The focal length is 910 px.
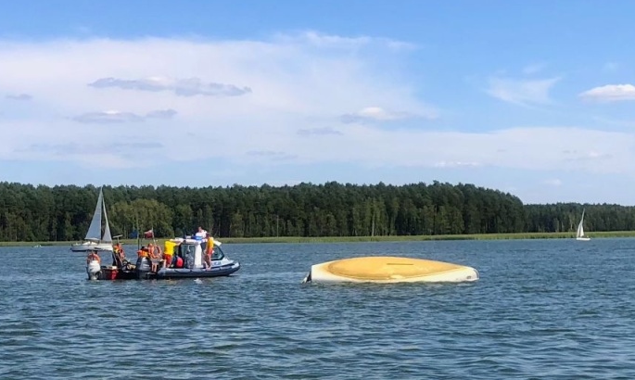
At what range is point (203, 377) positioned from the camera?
18542 millimetres

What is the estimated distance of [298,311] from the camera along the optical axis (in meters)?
32.9

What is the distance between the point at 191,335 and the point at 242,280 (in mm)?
27114

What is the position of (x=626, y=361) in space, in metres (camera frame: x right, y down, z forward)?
(6.95, 3.85, 20.65)

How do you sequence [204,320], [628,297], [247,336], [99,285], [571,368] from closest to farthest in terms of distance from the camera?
[571,368], [247,336], [204,320], [628,297], [99,285]

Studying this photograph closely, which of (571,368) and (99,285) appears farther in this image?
(99,285)

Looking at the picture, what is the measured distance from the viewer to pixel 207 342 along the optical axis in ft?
79.6

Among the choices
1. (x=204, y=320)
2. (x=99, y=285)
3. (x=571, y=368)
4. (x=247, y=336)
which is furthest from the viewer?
(x=99, y=285)

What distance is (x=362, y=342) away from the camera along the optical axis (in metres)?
23.9

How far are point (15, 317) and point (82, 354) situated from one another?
1087 centimetres

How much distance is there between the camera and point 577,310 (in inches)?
1297

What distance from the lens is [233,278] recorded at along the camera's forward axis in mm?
54421

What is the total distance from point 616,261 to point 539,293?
41.1 metres

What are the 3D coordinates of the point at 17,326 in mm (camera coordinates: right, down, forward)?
(-9549, 4348, 28618)

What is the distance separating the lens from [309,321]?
29540 mm

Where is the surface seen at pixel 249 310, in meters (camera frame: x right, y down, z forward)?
(-2.53, 4.48, 33.85)

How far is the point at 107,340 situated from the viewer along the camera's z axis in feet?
81.6

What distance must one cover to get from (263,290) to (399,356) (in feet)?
77.7

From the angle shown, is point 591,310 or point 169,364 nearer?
point 169,364

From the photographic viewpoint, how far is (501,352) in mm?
21981

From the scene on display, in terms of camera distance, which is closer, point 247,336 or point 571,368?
point 571,368

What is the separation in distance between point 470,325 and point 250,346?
772cm

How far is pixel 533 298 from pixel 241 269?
1271 inches
